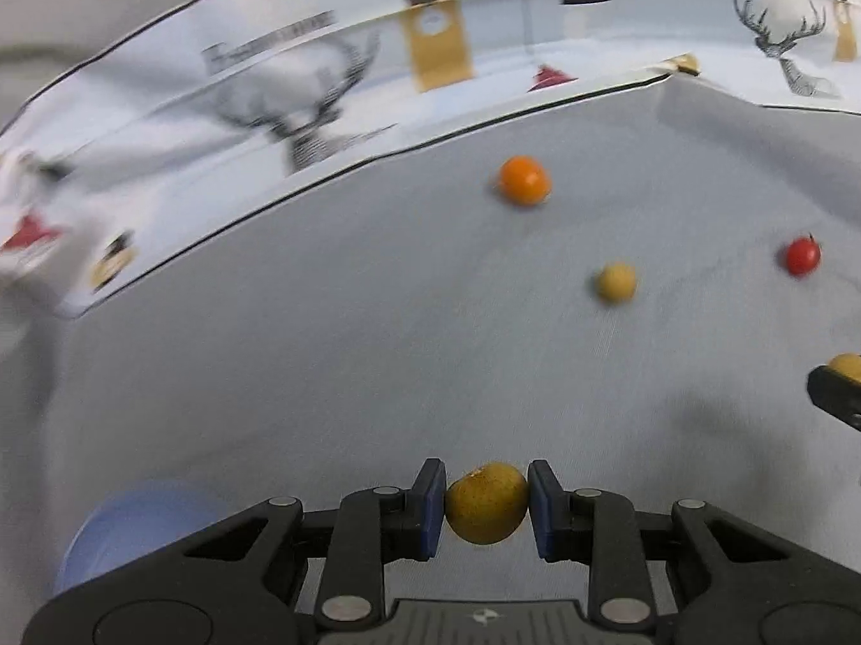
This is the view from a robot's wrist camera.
Measure the width of the orange fruit at (525, 180) from the image.
(A) 1.0 centimetres
(B) 2.0 centimetres
(C) 4.2 centimetres
Answer: (C)
So how far away from us is the red cherry tomato at (803, 257) in this picture?
(A) 103.2 centimetres
(B) 57.1 centimetres
(C) 186.5 centimetres
(D) 31.6 centimetres
Answer: (D)
Do you think the orange fruit at (525, 180) or the pale blue bowl at (130, 526) is closer to the camera?
(A) the orange fruit
(B) the pale blue bowl
Answer: (B)
Check which of the white printed cloth at (375, 77) and the yellow-brown round fruit at (487, 502) is farther from the camera.
(A) the white printed cloth
(B) the yellow-brown round fruit
Answer: (A)
